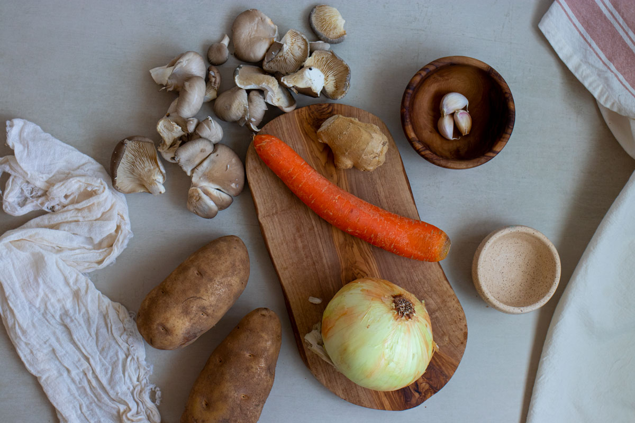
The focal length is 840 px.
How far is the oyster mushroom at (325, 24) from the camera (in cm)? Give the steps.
Edges: (327, 5), (327, 42)
Real size ~ 3.5 cm
Size in pixels = 42 - 5 = 37 px
Distance from the camera = focal length * real size / size in pixels = 840 * 3.5 / 37 = 79.5 cm
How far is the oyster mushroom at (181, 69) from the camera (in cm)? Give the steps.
Edges: (154, 82), (204, 60)
Real size ~ 4.9 cm
Size in pixels = sqrt((204 - 154)**2 + (82 - 60)**2) = 55 px
Distance from the camera = focal length * real size / size in pixels = 840 * 4.9 / 55 = 74.8 cm
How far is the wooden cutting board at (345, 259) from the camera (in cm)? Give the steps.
Edges: (289, 112), (411, 409)
Real size ~ 29.6 cm
Size in pixels = sqrt((411 - 289)**2 + (409 - 112)**2) = 321 px
Distance from the camera = focal length * real size / size in pixels = 840 * 29.6 / 321 = 77.5 cm
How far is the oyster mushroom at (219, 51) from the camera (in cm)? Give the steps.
Edges: (224, 34), (224, 63)
Real size ~ 2.7 cm
Size in pixels = 63 - 34 = 29 px
Distance from the camera = focal length * real size / size in pixels = 840 * 2.7 / 29 = 78.2 cm
